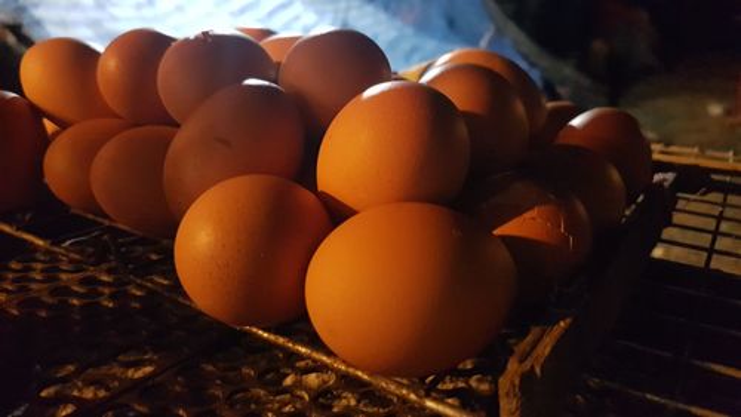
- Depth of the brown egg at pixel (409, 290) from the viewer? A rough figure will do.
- Approx. 21cm
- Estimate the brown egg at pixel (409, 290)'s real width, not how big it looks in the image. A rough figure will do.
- Approx. 4cm
